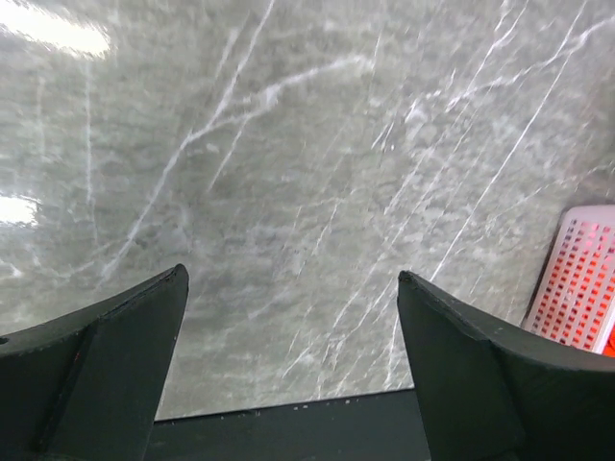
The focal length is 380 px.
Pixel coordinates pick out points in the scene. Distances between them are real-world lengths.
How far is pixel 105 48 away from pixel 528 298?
55.7 cm

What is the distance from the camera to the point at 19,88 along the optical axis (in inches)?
7.79

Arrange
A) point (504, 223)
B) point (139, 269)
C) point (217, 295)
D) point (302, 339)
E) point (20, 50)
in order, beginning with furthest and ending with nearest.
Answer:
point (504, 223) → point (302, 339) → point (217, 295) → point (139, 269) → point (20, 50)

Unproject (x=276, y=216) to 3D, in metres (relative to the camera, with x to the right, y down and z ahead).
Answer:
(-0.023, -0.013, 0.293)

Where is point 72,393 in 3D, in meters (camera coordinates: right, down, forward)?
(-0.049, 0.033, 0.077)

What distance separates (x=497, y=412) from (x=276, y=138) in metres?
0.235

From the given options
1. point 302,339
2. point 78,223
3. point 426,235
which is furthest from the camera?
point 426,235

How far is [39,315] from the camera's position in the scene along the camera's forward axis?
233mm

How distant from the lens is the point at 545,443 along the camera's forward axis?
6.1cm

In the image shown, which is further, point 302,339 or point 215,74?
point 302,339

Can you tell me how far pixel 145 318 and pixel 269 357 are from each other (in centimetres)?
23.5

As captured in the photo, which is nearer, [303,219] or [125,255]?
[125,255]

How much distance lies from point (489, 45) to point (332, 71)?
0.572 ft

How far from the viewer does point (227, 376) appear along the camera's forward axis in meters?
0.314

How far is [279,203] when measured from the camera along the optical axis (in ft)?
0.953

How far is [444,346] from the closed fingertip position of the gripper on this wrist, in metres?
0.067

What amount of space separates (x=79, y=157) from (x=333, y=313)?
239 millimetres

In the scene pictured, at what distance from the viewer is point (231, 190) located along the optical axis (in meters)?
0.269

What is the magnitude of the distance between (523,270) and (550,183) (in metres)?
0.114

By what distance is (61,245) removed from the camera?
22.8cm

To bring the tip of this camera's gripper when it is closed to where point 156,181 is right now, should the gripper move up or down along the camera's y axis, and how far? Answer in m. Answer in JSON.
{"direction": "up", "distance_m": 0.051}

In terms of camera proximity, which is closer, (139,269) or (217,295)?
(139,269)

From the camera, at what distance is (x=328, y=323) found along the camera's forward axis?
0.350 m

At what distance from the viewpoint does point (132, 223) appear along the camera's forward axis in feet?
0.800

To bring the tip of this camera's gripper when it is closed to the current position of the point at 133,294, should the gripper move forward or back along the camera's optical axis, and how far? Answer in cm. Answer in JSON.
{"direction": "back", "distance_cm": 3.8}

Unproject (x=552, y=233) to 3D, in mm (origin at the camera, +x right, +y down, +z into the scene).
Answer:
(328, 1, 496)

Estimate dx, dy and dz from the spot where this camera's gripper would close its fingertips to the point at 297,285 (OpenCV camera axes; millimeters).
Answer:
(-2, 27, 172)
